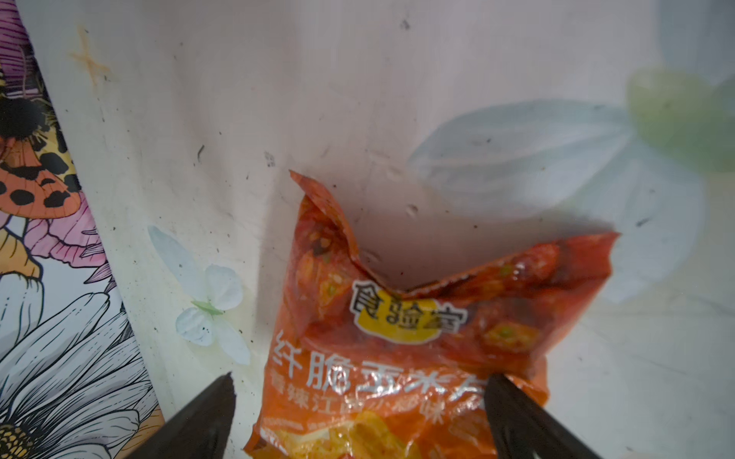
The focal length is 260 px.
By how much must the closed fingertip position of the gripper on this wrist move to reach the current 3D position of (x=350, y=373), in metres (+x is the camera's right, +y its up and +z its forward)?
(-0.003, 0.006, 0.000)

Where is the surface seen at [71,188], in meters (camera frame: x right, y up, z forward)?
(-0.246, 0.044, 0.218)

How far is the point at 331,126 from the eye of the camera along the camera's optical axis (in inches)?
3.88

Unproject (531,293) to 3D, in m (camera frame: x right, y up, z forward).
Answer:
(0.054, -0.015, 0.081)

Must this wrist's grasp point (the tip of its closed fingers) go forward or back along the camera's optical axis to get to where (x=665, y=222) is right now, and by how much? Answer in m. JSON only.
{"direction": "back", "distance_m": 0.022}

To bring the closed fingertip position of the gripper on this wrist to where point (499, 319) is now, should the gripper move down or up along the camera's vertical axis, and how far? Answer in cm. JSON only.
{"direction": "up", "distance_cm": 2.8}

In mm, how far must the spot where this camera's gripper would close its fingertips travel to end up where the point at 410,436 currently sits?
29

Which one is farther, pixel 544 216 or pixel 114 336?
pixel 114 336

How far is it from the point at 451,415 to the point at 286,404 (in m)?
0.07

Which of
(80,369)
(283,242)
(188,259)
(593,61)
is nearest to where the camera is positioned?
(593,61)

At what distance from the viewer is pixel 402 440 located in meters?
0.10

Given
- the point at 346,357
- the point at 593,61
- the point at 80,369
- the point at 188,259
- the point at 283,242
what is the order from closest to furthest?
the point at 593,61 → the point at 346,357 → the point at 283,242 → the point at 188,259 → the point at 80,369

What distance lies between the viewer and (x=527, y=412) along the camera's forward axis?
7.1 cm

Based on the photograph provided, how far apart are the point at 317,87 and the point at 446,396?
0.378 feet

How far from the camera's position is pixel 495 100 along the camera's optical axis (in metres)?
0.08

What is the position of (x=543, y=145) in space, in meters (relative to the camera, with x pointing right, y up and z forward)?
(0.054, 0.027, 0.076)

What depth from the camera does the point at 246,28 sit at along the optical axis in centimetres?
9.6

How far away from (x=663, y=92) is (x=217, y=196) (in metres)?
0.17

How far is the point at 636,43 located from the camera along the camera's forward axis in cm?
6.2

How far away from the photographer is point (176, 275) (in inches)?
7.39

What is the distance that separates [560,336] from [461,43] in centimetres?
9.1

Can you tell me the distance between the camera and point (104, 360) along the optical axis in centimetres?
29.5

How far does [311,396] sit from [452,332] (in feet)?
0.19

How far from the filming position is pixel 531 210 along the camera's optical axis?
84 millimetres

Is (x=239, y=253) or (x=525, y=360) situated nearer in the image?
(x=525, y=360)

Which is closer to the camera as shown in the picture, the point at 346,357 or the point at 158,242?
the point at 346,357

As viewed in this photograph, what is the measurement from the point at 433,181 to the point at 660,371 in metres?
0.10
